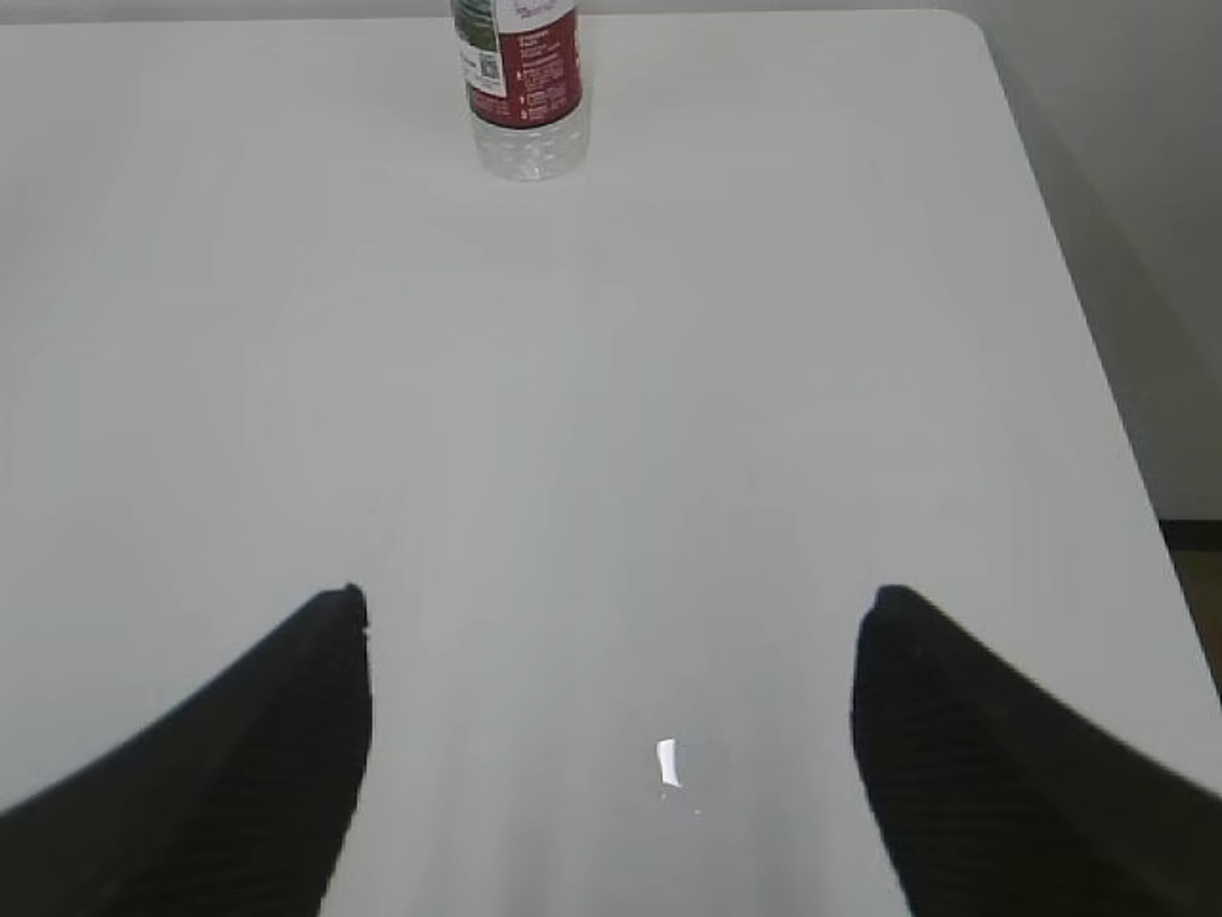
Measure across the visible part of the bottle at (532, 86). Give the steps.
Physical span ≈ 5.8 cm
Endpoints: (469, 93), (581, 81)
Span in the image = √((581 − 469)² + (93 − 81)²) = 113 px
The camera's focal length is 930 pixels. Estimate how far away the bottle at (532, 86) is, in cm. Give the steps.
Depth = focal length × physical span ÷ span in the image = 930 × 5.8 ÷ 113 = 47.7 cm
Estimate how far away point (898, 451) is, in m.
0.40
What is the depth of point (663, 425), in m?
0.41
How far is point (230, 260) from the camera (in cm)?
48.9
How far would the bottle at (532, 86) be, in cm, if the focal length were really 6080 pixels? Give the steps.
Depth = focal length × physical span ÷ span in the image = 6080 × 5.8 ÷ 113 = 312.1 cm
